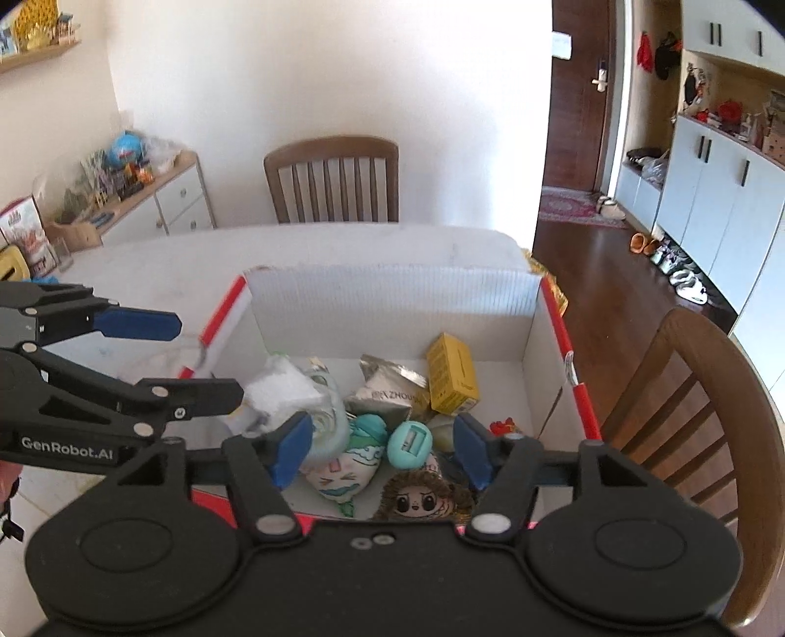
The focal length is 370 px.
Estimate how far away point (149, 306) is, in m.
0.49
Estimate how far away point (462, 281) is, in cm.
31.1
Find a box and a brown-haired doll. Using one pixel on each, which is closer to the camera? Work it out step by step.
Box: at (451, 368), depth: about 30.7 cm
Brown-haired doll: at (418, 494), depth: about 24.0 cm
Depths: 24.0 < 30.7
Closer: brown-haired doll
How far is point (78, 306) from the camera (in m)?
0.14
